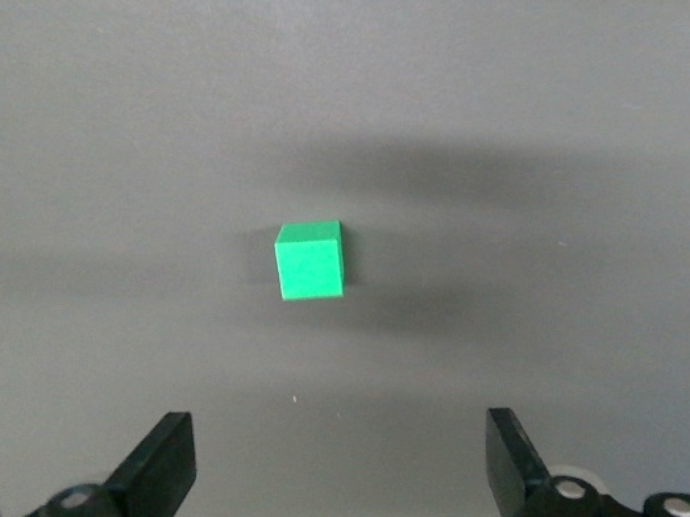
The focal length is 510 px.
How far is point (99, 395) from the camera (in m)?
0.36
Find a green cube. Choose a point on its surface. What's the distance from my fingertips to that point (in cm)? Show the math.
Where the fingertips would meet: at (342, 444), depth ≈ 16.4 cm
Green cube: at (310, 258), depth ≈ 28.8 cm
Ahead = object depth - fingertip depth = 28.8 - 16.4 = 12.4 cm
Right of the fingertips ≈ -2.6 cm
Down from the fingertips ≈ -5.8 cm
Straight-line distance = √(ahead² + right² + down²) = √(12.4² + (-2.6)² + (-5.8)²) = 13.9 cm
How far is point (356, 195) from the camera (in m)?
0.31
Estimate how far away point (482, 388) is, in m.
0.36
